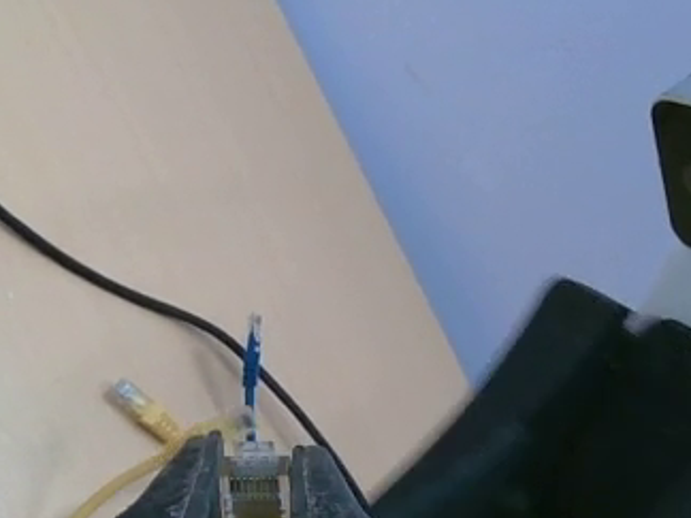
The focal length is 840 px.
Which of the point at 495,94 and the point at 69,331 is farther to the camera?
the point at 495,94

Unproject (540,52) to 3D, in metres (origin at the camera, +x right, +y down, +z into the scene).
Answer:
(0.170, -0.179, 0.771)

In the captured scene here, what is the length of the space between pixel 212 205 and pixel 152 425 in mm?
197

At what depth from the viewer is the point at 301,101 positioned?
78.7cm

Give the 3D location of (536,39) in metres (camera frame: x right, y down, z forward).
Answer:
(0.166, -0.190, 0.772)

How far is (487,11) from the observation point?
0.79m

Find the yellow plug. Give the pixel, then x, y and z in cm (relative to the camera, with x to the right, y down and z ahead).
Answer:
[254,510], at (-1.4, 4.0, 12.8)

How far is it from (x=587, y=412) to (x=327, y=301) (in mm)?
464

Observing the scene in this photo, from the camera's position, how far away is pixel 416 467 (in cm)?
19.1

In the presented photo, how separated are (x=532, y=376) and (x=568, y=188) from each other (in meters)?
0.60

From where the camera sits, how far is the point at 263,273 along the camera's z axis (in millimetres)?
604

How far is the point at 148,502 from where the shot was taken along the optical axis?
4.19 inches

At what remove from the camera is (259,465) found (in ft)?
0.43

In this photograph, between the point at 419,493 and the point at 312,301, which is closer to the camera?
the point at 419,493

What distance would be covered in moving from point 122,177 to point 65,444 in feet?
0.64

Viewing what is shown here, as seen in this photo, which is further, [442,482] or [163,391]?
[163,391]

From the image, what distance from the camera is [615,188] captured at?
75.4cm

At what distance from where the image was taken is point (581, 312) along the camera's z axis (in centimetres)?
20.2
